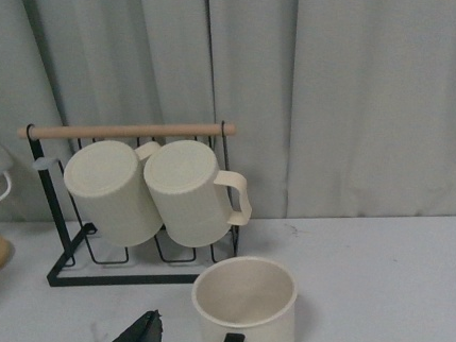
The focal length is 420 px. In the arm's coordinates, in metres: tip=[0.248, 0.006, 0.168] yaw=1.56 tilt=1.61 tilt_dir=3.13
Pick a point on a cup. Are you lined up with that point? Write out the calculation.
Cup: pixel (243, 313)
Going straight down, the gripper lands: below the image
Offset right in the image ≈ -0.053 m
Offset up in the image ≈ 0.275 m
Image right, in the arm's axes = (cos(yaw), sin(yaw)) = (cos(1.56), sin(1.56)) = (0.011, 1.000)
Image up, in the arm's axes = (-sin(yaw), cos(yaw)) = (-1.000, 0.011)
Move = offset right × image right + offset up × image up = -0.053 × (0.011, 1.000) + 0.275 × (-1.000, 0.011) = (-0.276, -0.050) m
New position = tip + move = (0.248, 0.006) + (-0.276, -0.050) = (-0.028, -0.044) m
Length of the move = √((-0.276)² + (-0.050)²) = 0.280 m
Lined up (within 0.02 m)? 0.280 ≥ 0.02, so no
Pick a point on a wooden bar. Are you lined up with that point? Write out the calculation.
Wooden bar: pixel (129, 130)
Going straight down, the gripper lands: below the image
Offset right in the image ≈ -0.185 m
Offset up in the image ≈ 0.392 m
Image right, in the arm's axes = (cos(yaw), sin(yaw)) = (cos(1.56), sin(1.56)) = (0.011, 1.000)
Image up, in the arm's axes = (-sin(yaw), cos(yaw)) = (-1.000, 0.011)
Move = offset right × image right + offset up × image up = -0.185 × (0.011, 1.000) + 0.392 × (-1.000, 0.011) = (-0.394, -0.181) m
New position = tip + move = (0.248, 0.006) + (-0.394, -0.181) = (-0.146, -0.175) m
Length of the move = √((-0.394)² + (-0.181)²) = 0.434 m
Lined up (within 0.02 m)? 0.434 ≥ 0.02, so no
